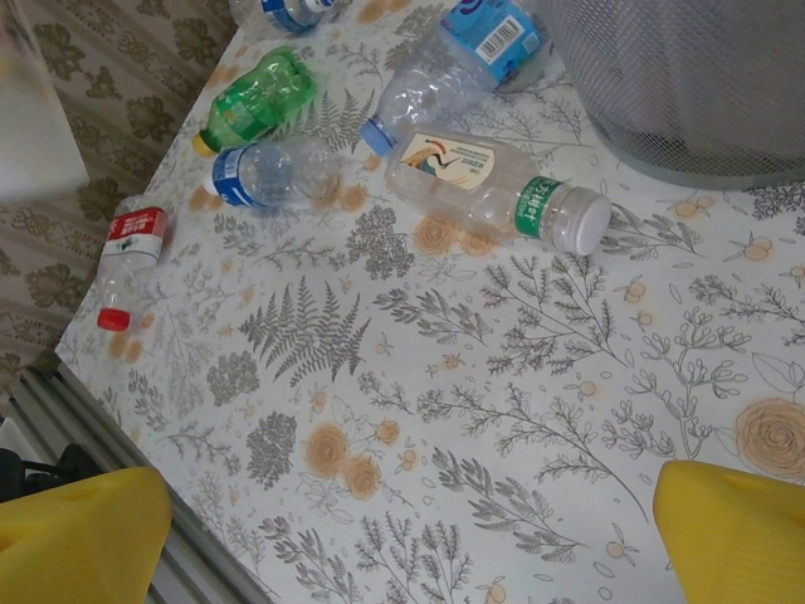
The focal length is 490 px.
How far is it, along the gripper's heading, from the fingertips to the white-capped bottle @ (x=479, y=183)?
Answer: 257mm
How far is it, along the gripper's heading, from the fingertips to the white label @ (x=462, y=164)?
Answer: 275mm
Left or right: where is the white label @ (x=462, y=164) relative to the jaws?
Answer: Right
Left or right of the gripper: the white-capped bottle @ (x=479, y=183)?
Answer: Right
